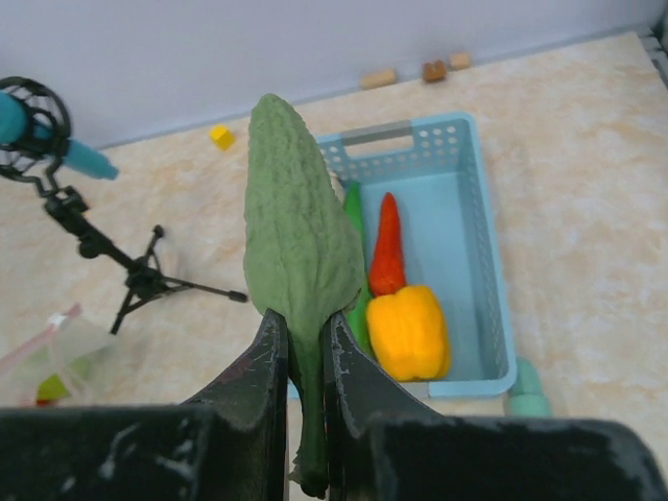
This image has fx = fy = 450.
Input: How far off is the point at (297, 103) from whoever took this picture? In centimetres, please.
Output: 73.0
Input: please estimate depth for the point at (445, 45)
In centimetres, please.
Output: 64.6
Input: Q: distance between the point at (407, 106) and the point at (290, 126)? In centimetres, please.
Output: 50.1
